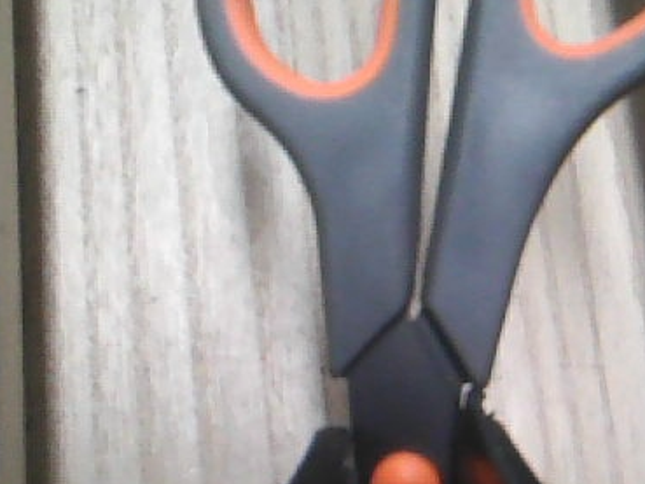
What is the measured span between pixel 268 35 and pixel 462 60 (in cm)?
8.3

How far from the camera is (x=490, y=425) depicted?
10.8 centimetres

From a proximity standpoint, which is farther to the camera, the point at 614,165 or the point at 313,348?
the point at 614,165

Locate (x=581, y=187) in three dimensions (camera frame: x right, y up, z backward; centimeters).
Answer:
(6.3, 1.3, -20.6)

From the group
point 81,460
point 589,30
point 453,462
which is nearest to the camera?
point 453,462

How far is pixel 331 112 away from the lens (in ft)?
0.37

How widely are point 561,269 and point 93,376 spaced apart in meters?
0.11

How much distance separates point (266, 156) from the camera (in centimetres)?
18.0

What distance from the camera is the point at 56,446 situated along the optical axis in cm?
15.6

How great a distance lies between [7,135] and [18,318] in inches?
1.14

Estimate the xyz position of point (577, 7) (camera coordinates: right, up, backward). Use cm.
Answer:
(6.5, 6.0, -21.6)

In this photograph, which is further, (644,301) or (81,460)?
(644,301)

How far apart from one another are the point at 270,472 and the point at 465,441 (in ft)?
0.22

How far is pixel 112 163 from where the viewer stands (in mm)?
173

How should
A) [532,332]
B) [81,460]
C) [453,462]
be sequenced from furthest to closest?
[532,332] > [81,460] > [453,462]

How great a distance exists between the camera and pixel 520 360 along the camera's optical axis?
19.1cm

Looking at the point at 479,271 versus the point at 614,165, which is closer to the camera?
the point at 479,271

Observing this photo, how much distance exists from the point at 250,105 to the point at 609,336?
120 mm

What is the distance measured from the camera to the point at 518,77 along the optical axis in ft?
0.36

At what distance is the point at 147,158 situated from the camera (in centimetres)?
17.5

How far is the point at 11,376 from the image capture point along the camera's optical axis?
0.13 meters

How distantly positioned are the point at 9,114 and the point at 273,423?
0.07 m

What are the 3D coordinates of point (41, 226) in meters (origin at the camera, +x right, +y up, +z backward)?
(-0.051, 0.003, -0.164)
